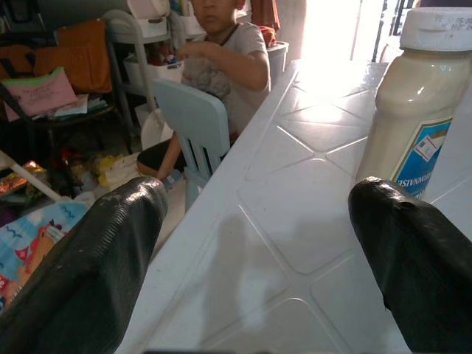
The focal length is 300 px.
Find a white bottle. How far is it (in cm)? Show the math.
Position in the image: (425, 82)
Opposite edges: (382, 81), (454, 110)
Apparent size = √((454 - 382)² + (110 - 81)²) = 78 px
Real size ≈ 4.6 cm
Distance from the camera = focal length × real size / apparent size = 300 × 4.6 / 78 = 17.7 cm
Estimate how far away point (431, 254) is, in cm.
6.3
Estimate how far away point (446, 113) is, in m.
0.181
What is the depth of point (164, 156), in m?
1.141
